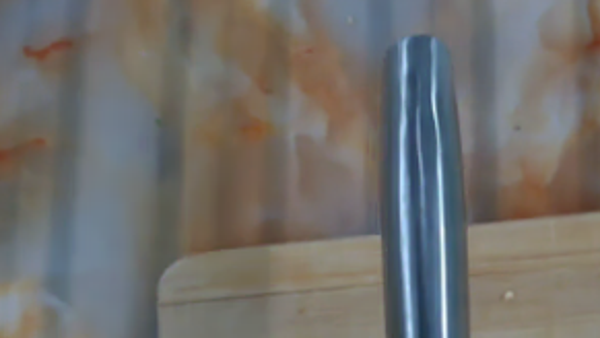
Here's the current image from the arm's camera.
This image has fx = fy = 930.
For the log: distance between the surface at (x=25, y=157) and the surface at (x=126, y=184)?
1.7 inches
Is the surface at (x=359, y=277) out past 6 inches from the camera?
yes
Does the surface at (x=89, y=268) appear closer to the camera than the surface at (x=491, y=306) in this picture?
no
How far from the camera would you say the surface at (x=25, y=157) is?
15.1 inches
is the camera less than 30 inches away from the surface at (x=126, y=184)
yes
At what distance from the camera does the surface at (x=343, y=13) appear?
14.7 inches
